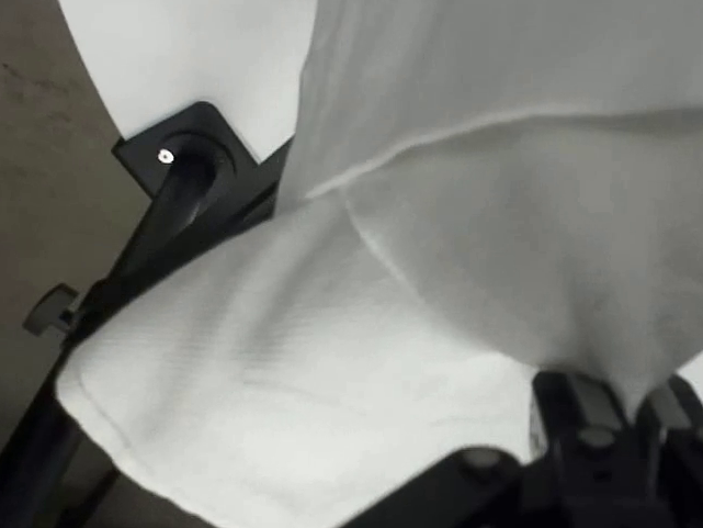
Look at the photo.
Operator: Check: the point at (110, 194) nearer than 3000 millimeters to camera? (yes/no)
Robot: Yes
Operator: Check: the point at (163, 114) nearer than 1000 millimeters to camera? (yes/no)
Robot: Yes
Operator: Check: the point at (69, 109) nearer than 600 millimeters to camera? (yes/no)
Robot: No
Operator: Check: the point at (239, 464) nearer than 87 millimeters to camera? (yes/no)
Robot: No
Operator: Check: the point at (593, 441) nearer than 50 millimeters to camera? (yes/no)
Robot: No
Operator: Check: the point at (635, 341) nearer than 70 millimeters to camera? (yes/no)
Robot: No
